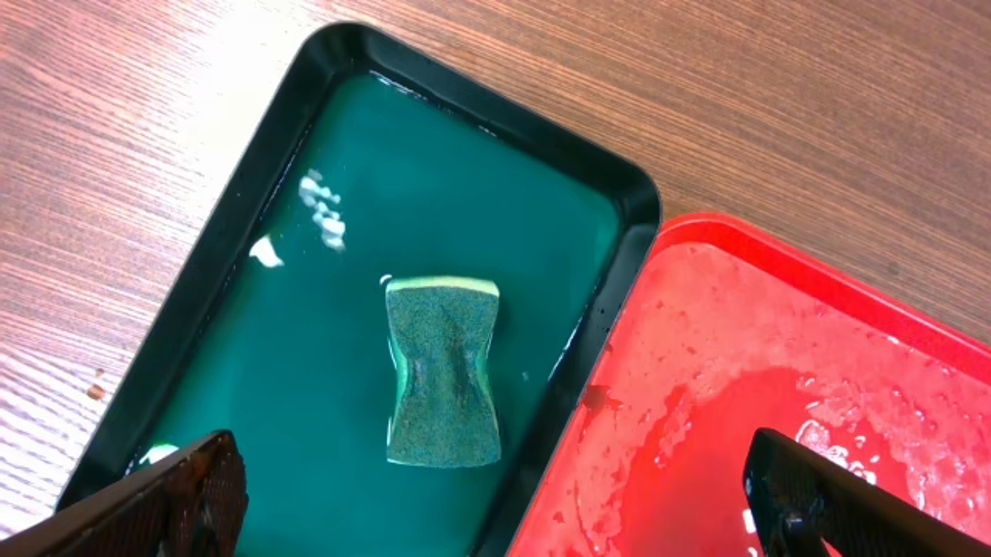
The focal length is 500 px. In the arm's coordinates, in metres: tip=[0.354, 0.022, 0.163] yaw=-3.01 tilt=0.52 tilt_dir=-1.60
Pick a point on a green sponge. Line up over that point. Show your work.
Green sponge: pixel (445, 372)
Going straight down, the gripper lands at: (467, 368)
Offset right in the image ≈ -0.010 m
Offset up in the image ≈ -0.002 m
Image right, in the arm's axes = (cos(yaw), sin(yaw)) = (cos(-3.01), sin(-3.01)) = (-0.991, -0.131)
Image up, in the arm's axes = (-sin(yaw), cos(yaw)) = (0.131, -0.991)
Move = offset right × image right + offset up × image up = -0.010 × (-0.991, -0.131) + (-0.002) × (0.131, -0.991) = (0.010, 0.003) m
New position = tip + move = (0.354, 0.022) + (0.010, 0.003) = (0.364, 0.025) m
Length of the move = √(0.010² + 0.003²) = 0.010 m
Lined up already (within 0.02 m)? 0.010 < 0.02, so yes
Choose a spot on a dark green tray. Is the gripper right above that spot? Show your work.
Dark green tray: pixel (341, 310)
Going straight down, the gripper lands at: (467, 368)
Offset right in the image ≈ -0.064 m
Offset up in the image ≈ 0.027 m
Image right, in the arm's axes = (cos(yaw), sin(yaw)) = (cos(-3.01), sin(-3.01)) = (-0.991, -0.131)
Image up, in the arm's axes = (-sin(yaw), cos(yaw)) = (0.131, -0.991)
Move = offset right × image right + offset up × image up = -0.064 × (-0.991, -0.131) + 0.027 × (0.131, -0.991) = (0.067, -0.018) m
New position = tip + move = (0.354, 0.022) + (0.067, -0.018) = (0.421, 0.004) m
Length of the move = √(0.067² + (-0.018)²) = 0.069 m
Lined up (within 0.02 m)? 0.069 ≥ 0.02, so no
